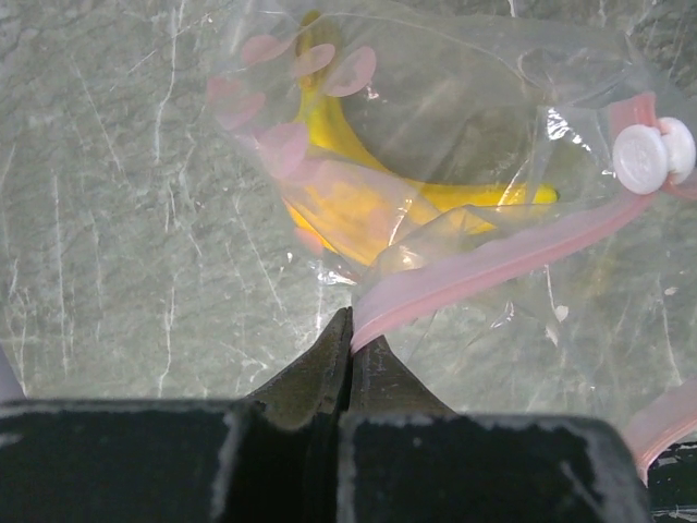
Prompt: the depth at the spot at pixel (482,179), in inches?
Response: 12.9 inches

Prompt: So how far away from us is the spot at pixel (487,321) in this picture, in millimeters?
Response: 362 millimeters

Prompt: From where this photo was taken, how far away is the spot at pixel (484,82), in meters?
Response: 0.311 meters

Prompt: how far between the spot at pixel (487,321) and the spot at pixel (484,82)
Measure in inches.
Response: 7.0 inches

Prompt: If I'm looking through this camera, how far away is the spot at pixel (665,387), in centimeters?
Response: 34.8 centimeters

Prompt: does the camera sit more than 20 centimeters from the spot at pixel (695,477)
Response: yes

